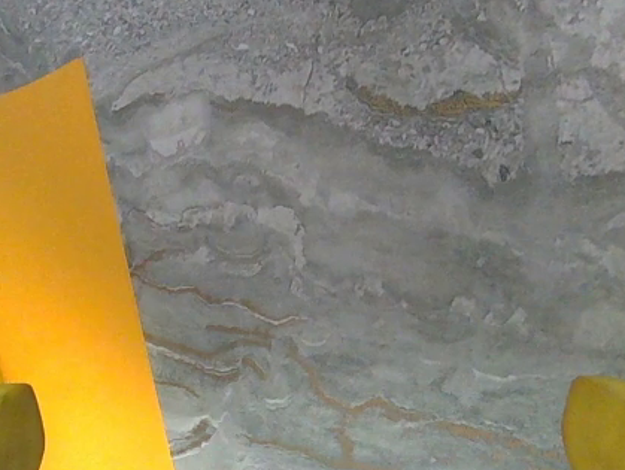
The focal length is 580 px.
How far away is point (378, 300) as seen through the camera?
0.463 ft

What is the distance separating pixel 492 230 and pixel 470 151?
0.018 m

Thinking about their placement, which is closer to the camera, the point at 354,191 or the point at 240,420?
the point at 354,191

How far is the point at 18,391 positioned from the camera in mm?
90

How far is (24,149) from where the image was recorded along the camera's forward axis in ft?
0.658

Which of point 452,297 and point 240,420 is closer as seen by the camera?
point 452,297

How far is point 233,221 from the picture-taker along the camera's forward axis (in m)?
0.159

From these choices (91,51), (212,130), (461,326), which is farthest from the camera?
(91,51)

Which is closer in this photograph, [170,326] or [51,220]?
[170,326]

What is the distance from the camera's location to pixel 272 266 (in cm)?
15.5

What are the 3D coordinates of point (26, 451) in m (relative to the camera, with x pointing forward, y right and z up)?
(0.092, -0.045, -0.034)

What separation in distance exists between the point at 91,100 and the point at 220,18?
0.182 ft

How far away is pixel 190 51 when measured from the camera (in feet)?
0.528

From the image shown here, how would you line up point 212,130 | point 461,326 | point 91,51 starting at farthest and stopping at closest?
point 91,51 > point 212,130 > point 461,326

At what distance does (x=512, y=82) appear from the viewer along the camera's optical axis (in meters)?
0.121

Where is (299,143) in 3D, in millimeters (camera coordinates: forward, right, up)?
(147, -3, 23)

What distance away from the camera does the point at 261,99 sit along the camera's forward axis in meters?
0.151

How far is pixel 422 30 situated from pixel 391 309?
65mm

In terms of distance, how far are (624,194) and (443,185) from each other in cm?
3.6

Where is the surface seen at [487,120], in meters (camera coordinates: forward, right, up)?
(0.124, 0.037, 0.025)

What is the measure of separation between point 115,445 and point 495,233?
139 millimetres

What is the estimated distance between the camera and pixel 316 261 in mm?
148

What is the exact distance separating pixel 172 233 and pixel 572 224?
0.107 meters
